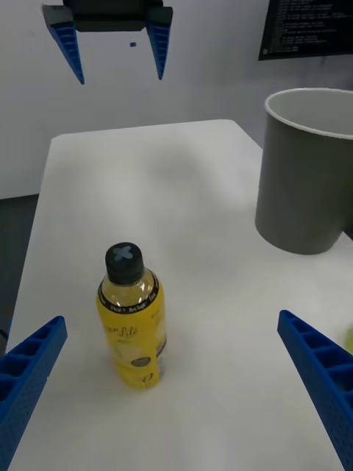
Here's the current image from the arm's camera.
- depth reading for the black cross-marked cap (cm): 22.7
- depth reading for the bottle seen at [130, 305] (cm): 24.4
- width (the black cross-marked cap) (cm): 2.9
- true distance the bottle seen at [130, 305] to the black cross-marked cap seen at [123, 262] (cm): 4.1
